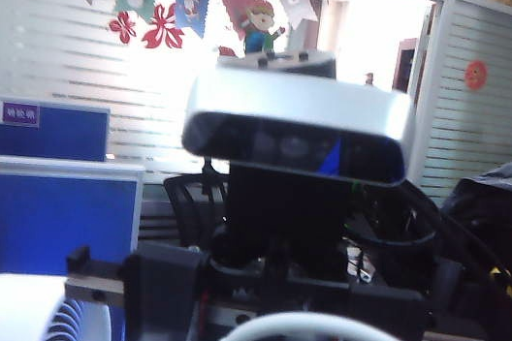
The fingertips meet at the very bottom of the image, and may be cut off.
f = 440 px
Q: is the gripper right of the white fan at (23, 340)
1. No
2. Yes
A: 2
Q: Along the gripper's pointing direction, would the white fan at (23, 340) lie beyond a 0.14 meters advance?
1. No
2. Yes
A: 2
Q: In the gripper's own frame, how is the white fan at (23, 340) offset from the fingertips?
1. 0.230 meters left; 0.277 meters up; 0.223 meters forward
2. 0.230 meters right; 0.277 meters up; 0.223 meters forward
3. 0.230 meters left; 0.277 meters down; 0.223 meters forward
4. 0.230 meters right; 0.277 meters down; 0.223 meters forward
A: 3
